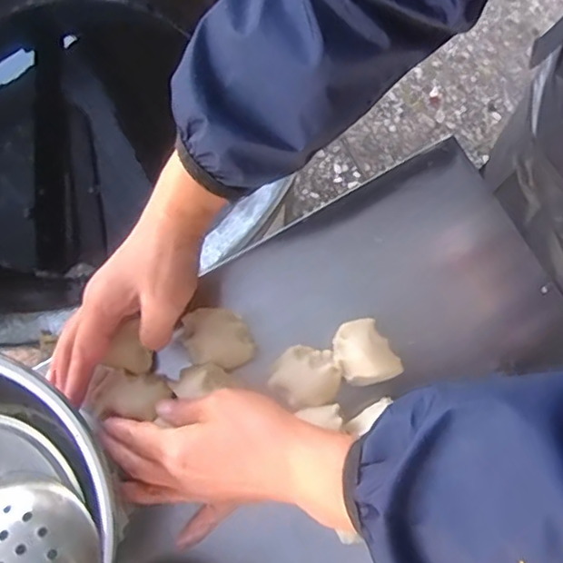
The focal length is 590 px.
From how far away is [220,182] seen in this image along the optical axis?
351 millimetres

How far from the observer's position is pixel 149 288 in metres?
0.351

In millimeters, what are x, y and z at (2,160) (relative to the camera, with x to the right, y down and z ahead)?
(-453, -197, 959)

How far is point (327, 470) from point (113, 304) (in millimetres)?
162

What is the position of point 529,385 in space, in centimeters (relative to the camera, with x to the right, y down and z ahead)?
(10.6, 4.4, 25.1)

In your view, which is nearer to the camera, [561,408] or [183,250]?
[561,408]

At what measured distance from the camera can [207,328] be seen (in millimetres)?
393

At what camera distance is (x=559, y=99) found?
0.529 meters

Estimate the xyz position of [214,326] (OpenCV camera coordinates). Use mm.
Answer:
(-45, 30, 394)

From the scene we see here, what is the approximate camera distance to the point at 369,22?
0.300 meters

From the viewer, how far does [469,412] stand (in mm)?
251

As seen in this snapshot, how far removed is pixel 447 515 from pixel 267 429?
4.24 inches

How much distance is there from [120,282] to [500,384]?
222 millimetres

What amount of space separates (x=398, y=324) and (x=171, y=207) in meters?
0.287

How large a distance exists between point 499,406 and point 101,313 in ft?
0.763

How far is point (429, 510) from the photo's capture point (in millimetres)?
254

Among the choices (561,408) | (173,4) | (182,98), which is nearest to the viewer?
(561,408)

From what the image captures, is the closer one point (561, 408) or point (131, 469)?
point (561, 408)

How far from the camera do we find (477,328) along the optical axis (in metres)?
0.557

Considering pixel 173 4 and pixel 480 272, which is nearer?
pixel 480 272

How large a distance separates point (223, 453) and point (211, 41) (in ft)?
0.748

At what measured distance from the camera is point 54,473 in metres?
0.339

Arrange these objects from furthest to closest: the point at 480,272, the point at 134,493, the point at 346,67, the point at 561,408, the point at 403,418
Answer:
the point at 480,272
the point at 134,493
the point at 346,67
the point at 403,418
the point at 561,408
